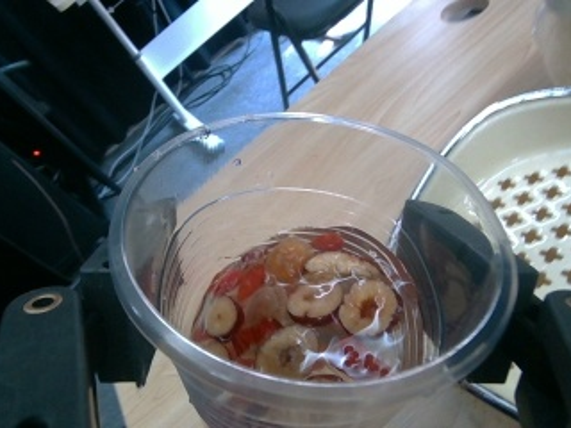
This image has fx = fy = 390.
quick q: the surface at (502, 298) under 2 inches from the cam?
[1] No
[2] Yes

[1]

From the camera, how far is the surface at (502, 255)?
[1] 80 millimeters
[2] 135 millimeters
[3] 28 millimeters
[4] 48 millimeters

[1]

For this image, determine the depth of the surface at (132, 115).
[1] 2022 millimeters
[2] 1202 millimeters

[1]

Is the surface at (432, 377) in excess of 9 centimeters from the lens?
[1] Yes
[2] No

[2]

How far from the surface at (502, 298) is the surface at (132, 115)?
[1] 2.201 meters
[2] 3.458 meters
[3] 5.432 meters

[1]

